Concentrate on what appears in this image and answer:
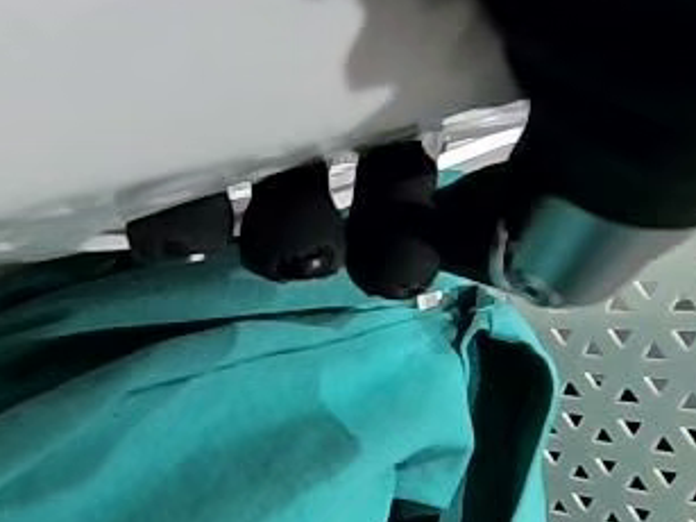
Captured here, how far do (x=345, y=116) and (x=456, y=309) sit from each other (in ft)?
0.379

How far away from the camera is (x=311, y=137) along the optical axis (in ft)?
0.225

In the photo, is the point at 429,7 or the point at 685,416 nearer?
the point at 429,7

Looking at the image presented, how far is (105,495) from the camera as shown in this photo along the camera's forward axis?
113mm

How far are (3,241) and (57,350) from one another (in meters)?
0.048

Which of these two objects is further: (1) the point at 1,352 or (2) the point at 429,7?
(1) the point at 1,352

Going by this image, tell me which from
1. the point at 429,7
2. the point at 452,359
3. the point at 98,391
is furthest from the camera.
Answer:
the point at 452,359

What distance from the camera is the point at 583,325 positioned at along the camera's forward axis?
246 millimetres

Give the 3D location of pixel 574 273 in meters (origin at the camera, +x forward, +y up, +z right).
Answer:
(0.094, -0.001, 0.028)

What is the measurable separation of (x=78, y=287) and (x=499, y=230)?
7.8cm

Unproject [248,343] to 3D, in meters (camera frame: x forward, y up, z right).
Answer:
(0.136, -0.016, -0.019)

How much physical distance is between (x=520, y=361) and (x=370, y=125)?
134mm

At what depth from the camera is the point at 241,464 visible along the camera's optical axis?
12.6cm

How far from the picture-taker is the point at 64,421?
0.363 feet

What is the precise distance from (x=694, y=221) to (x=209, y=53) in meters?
0.054

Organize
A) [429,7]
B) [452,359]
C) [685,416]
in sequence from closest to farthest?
[429,7] → [452,359] → [685,416]

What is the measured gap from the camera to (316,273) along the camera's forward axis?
0.359 feet

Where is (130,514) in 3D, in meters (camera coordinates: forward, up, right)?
(0.114, -0.042, -0.036)

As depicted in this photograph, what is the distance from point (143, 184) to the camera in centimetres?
6.3

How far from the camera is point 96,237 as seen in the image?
130mm

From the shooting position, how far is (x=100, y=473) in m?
0.114

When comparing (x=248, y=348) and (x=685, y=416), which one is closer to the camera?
(x=248, y=348)

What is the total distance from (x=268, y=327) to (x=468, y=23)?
8.5 cm
